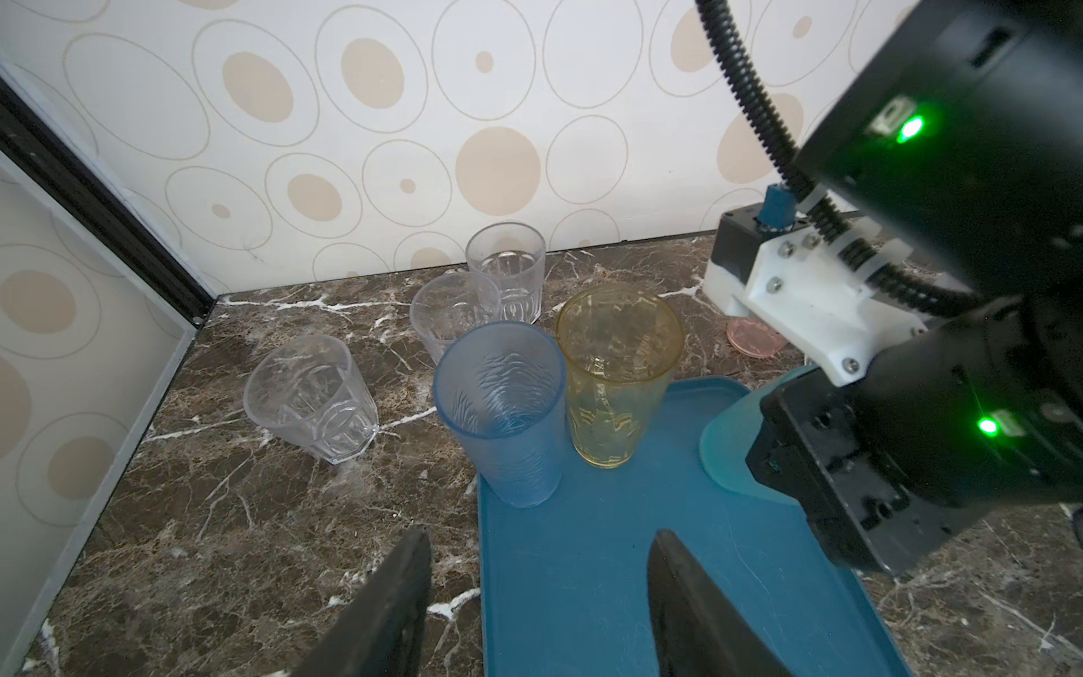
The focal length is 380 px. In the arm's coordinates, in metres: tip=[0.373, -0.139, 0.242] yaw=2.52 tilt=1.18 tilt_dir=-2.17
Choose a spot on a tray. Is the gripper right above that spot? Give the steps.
Tray: pixel (566, 619)
Going straight down, the gripper lands at: (545, 646)
Gap right in the picture ≈ 0.015 m
Gap up in the picture ≈ 0.015 m
Picture right, in the arm's axes = (cos(yaw), sin(yaw)) = (cos(2.52), sin(2.52)) = (-0.813, 0.582)
Picture up, in the arm's axes = (-sin(yaw), cos(yaw)) = (-0.582, -0.813)
Move = gap right × picture right + gap up × picture up = 0.015 × (-0.813, 0.582) + 0.015 × (-0.582, -0.813) = (-0.021, -0.003) m
Target = tip + move = (0.373, -0.139) + (-0.021, -0.003) = (0.352, -0.142) m
Length of the move = √((-0.021)² + (-0.003)²) = 0.021 m
Lined up (within 0.02 m)? 0.021 ≥ 0.02, so no
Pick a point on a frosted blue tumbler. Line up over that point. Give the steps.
Frosted blue tumbler: pixel (498, 384)
Going straight down, the gripper lands at: (545, 646)
Gap right in the picture ≈ -0.031 m
Gap up in the picture ≈ 0.141 m
Picture right, in the arm's axes = (cos(yaw), sin(yaw)) = (cos(2.52), sin(2.52)) = (-0.813, 0.582)
Picture up, in the arm's axes = (-sin(yaw), cos(yaw)) = (-0.582, -0.813)
Move = gap right × picture right + gap up × picture up = -0.031 × (-0.813, 0.582) + 0.141 × (-0.582, -0.813) = (-0.057, -0.133) m
Target = tip + move = (0.373, -0.139) + (-0.057, -0.133) = (0.316, -0.272) m
Length of the move = √((-0.057)² + (-0.133)²) = 0.145 m
Lined up before the move (within 0.02 m)? 0.145 ≥ 0.02, so no
